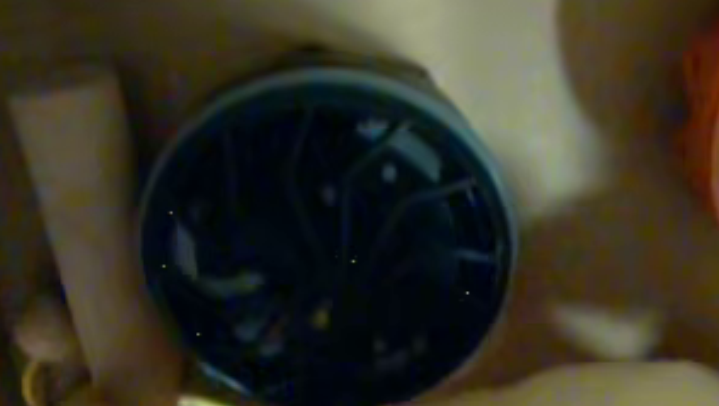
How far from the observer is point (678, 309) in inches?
5.39

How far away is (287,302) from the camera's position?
12.7 cm

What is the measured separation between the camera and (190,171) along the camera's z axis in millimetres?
121

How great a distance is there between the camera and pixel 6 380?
14.7 cm

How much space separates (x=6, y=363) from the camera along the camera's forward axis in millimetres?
145

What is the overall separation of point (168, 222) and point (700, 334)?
93 millimetres

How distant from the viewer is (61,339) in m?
0.140

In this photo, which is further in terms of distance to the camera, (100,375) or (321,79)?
(100,375)

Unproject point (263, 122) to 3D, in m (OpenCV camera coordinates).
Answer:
(-0.014, -0.012, 0.118)

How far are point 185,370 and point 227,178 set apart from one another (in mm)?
39

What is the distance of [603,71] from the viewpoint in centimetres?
12.2

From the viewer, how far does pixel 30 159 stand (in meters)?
0.125

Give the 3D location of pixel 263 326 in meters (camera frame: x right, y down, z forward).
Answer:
(-0.016, 0.020, 0.129)

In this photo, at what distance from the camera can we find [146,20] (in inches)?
4.79

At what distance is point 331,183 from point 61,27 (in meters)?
0.049

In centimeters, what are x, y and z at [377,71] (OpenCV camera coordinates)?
(0.3, -2.0, 11.8)

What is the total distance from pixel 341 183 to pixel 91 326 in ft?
0.165

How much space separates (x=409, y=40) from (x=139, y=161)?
0.048m
